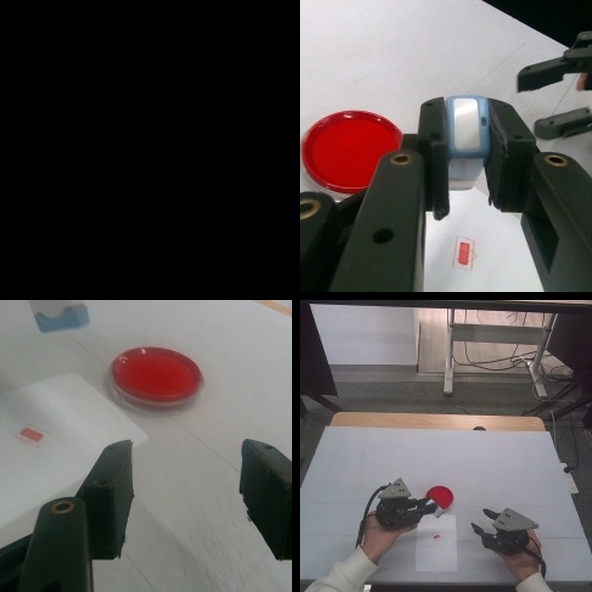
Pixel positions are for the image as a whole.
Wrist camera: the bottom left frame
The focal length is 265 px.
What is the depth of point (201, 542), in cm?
14.3
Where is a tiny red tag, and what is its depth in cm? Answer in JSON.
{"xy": [32, 434], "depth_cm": 17.7}
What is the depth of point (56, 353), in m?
0.246
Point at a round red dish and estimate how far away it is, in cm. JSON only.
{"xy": [157, 374], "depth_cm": 22.0}
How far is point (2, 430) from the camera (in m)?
0.176
